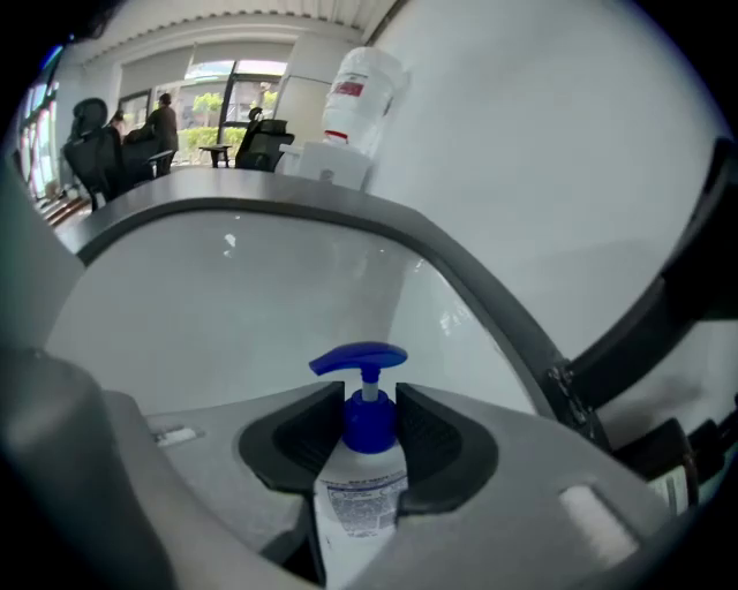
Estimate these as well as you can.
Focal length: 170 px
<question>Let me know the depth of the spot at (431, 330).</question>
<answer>Maybe 15.5 cm.</answer>
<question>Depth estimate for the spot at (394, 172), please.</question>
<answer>Estimated at 47.4 cm.</answer>
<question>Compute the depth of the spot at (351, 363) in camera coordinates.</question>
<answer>8.1 cm from the camera.</answer>
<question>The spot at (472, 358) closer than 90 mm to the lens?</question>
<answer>nope</answer>
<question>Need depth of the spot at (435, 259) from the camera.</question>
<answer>It's 18.0 cm away.</answer>
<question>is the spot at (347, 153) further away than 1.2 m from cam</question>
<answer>nope</answer>
